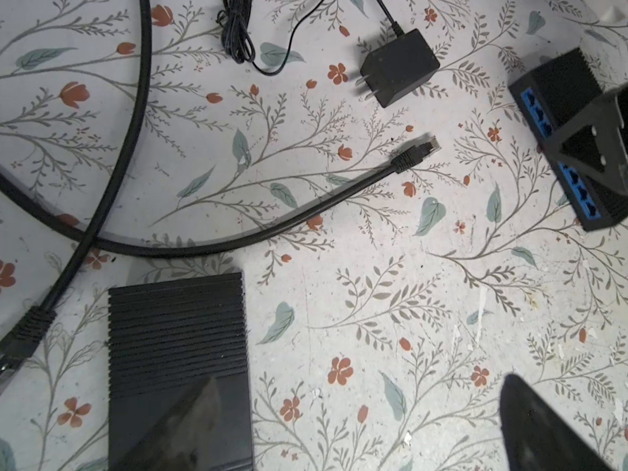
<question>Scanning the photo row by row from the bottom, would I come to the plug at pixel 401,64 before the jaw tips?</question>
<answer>No.</answer>
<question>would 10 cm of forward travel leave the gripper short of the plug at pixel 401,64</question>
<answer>Yes.</answer>
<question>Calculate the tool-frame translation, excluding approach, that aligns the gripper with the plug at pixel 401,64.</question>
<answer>Right: 3.5 cm and up: 5.5 cm.</answer>
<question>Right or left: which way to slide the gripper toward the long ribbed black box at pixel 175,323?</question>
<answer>Left.</answer>
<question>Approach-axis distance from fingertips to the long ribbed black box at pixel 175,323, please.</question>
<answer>Around 7.5 cm.</answer>
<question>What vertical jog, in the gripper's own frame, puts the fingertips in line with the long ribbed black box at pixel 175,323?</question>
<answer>Down: 4.8 cm.</answer>
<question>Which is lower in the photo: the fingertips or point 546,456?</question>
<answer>Point 546,456.</answer>
